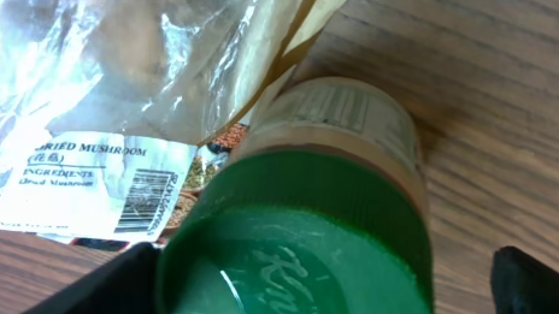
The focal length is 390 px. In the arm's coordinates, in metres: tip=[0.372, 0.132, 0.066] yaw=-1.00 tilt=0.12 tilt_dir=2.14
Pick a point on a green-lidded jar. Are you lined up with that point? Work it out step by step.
Green-lidded jar: at (296, 260)
Spot straight below the gripper: (336, 265)
Error right in the image ≈ -0.006 m
Error up in the image ≈ 0.017 m
Image right, in the arm's axes = (cos(yaw), sin(yaw)) = (cos(-1.00), sin(-1.00)) = (0.540, -0.841)
Image up, in the arm's axes = (-sin(yaw), cos(yaw)) = (0.841, 0.540)
Move = error right × image right + error up × image up = -0.006 × (0.540, -0.841) + 0.017 × (0.841, 0.540) = (0.011, 0.014) m
Target = tip + move = (0.372, 0.132) + (0.011, 0.014) = (0.383, 0.146) m
Length of the move = √(0.011² + 0.014²) = 0.018 m
Lined up (within 0.02 m)? 0.018 < 0.02, so yes
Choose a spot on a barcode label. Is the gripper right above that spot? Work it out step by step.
Barcode label: at (152, 179)
Spot straight below the gripper: (336, 265)
Error right in the image ≈ -0.065 m
Error up in the image ≈ 0.000 m
Image right, in the arm's axes = (cos(yaw), sin(yaw)) = (cos(-1.00), sin(-1.00)) = (0.540, -0.841)
Image up, in the arm's axes = (-sin(yaw), cos(yaw)) = (0.841, 0.540)
Move = error right × image right + error up × image up = -0.065 × (0.540, -0.841) + 0.000 × (0.841, 0.540) = (-0.035, 0.055) m
Target = tip + move = (0.372, 0.132) + (-0.035, 0.055) = (0.337, 0.187) m
Length of the move = √((-0.035)² + 0.055²) = 0.065 m
Lined up (within 0.02 m)? 0.065 ≥ 0.02, so no
